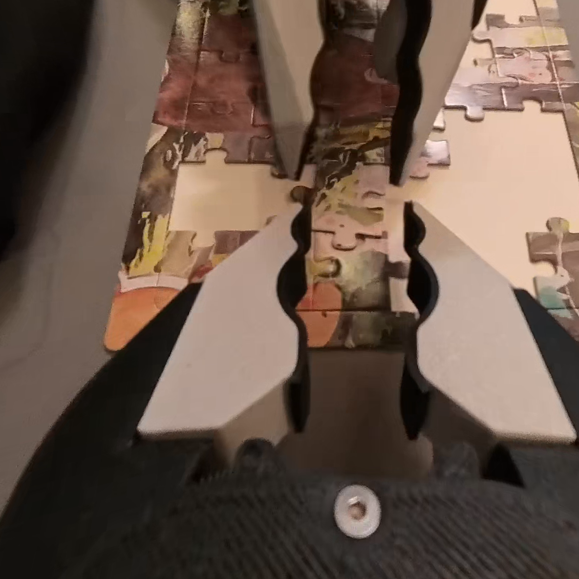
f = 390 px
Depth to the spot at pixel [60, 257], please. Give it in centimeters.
around 18.1 cm
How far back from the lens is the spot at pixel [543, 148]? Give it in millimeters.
around 167 mm
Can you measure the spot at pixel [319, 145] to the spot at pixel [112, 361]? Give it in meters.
around 0.135 m
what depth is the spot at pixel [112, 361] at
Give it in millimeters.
around 84 mm
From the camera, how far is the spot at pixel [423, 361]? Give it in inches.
around 2.9 in
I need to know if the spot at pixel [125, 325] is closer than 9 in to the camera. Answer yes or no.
yes
